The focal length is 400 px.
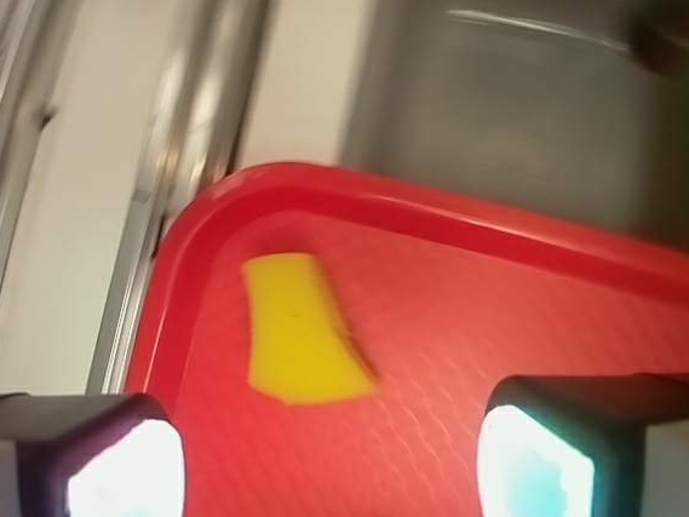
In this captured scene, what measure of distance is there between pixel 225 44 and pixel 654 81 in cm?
21.8

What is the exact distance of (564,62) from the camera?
0.198 m

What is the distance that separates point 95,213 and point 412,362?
17.5cm

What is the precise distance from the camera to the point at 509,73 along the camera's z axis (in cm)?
19.8

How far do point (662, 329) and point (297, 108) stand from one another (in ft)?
0.642

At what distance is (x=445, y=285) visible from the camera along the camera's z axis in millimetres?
177

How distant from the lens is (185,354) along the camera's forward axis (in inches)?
7.01

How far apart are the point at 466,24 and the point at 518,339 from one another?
0.155 metres

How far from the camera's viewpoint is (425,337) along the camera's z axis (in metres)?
0.176

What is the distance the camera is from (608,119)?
194 mm

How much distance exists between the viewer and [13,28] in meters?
0.206

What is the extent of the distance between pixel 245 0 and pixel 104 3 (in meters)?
0.085

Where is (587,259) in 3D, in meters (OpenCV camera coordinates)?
(0.100, 0.000, 0.166)

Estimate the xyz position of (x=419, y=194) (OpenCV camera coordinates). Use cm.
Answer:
(3.1, -2.6, 16.7)

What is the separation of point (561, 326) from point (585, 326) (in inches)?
0.42

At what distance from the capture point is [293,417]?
0.174m

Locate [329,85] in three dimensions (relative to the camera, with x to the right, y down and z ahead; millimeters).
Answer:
(-7, -86, 199)

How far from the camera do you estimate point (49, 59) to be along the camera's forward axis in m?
0.208
